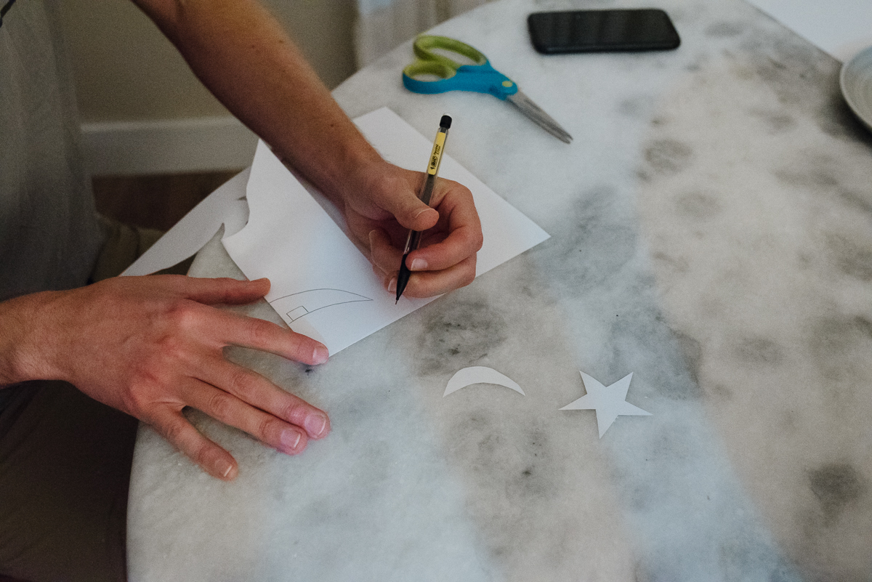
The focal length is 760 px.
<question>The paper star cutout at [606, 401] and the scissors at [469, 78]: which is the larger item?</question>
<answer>scissors</answer>
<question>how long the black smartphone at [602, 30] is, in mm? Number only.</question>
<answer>145</answer>
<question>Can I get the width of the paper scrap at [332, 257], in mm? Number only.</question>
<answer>221</answer>
